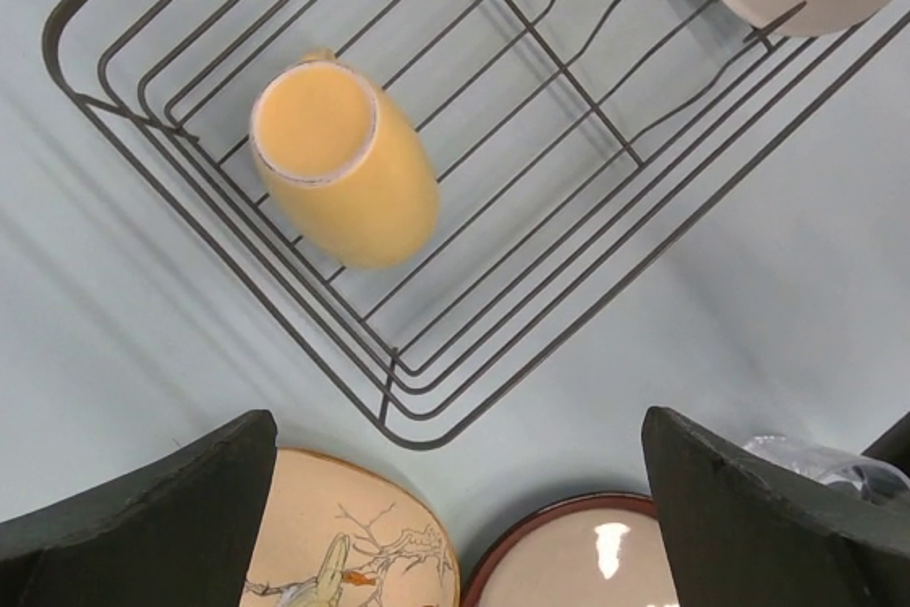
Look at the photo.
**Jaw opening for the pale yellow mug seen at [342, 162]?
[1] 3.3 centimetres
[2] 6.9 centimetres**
2

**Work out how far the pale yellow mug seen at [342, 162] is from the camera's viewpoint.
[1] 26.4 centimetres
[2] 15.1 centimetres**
1

